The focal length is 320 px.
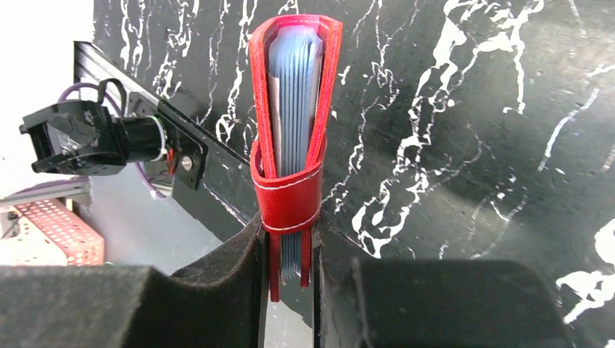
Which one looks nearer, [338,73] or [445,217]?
[445,217]

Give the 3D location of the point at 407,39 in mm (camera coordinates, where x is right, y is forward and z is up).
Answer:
(75, 235, 104)

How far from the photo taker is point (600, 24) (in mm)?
174

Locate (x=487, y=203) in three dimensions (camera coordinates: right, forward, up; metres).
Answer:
(0.127, 0.222, -0.018)

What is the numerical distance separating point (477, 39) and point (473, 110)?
0.153ft

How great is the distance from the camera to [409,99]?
0.793ft

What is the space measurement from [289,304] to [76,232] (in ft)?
1.881

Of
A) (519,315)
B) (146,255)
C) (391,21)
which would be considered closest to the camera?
(519,315)

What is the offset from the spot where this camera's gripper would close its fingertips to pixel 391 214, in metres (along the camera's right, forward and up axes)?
(0.078, 0.118, -0.014)

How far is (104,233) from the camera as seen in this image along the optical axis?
66.9 centimetres

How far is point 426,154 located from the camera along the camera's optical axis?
0.790 feet

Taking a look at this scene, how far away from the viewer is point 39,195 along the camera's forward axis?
2.132ft

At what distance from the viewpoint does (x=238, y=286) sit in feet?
0.245

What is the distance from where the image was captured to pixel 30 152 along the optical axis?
0.345m

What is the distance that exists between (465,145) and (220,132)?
0.895ft

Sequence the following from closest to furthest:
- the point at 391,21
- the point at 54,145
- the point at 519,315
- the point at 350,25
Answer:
the point at 519,315
the point at 391,21
the point at 350,25
the point at 54,145

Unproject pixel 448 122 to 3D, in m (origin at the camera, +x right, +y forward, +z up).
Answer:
(0.102, 0.228, 0.040)

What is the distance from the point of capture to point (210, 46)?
36.7 centimetres

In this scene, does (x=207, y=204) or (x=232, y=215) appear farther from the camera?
(x=207, y=204)

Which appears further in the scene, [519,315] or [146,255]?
[146,255]

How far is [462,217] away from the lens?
0.765 feet

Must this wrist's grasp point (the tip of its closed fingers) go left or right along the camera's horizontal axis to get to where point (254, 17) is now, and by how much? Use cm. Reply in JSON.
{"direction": "left", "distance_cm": 4.7}

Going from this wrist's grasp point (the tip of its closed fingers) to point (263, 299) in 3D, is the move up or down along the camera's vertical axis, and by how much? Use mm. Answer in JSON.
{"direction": "down", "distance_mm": 28}

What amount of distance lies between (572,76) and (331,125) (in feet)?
0.561

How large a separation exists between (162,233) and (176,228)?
0.053m

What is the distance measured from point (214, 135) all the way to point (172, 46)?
13.7 cm

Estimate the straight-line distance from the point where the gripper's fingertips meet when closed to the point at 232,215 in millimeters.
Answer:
261
